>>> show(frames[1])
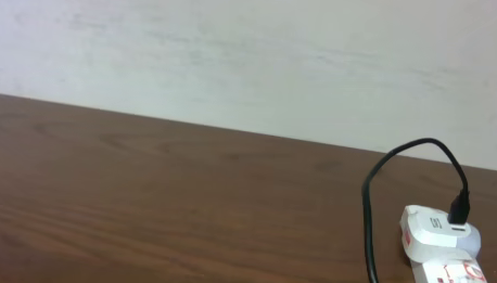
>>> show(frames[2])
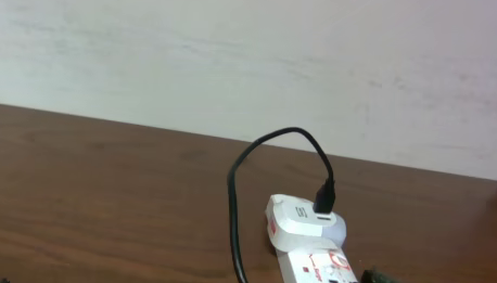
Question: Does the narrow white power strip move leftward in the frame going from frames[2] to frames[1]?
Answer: no

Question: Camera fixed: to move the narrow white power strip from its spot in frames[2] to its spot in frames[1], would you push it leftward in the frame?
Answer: no

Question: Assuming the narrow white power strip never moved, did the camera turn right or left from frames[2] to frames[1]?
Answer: left

